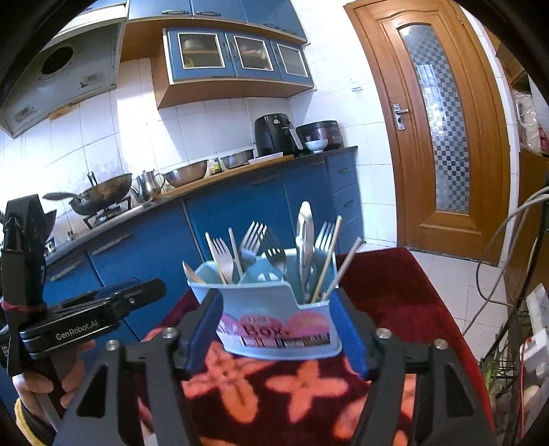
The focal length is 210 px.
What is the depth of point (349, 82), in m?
1.130
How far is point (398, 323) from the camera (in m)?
0.269
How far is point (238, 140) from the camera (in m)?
1.325
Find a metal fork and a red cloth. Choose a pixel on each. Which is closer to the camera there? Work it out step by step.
Metal fork: at (275, 254), depth ~ 27.1 cm
Red cloth: at (243, 401), depth ~ 20.7 cm
Comparison: 20.7 < 27.1
Answer: red cloth
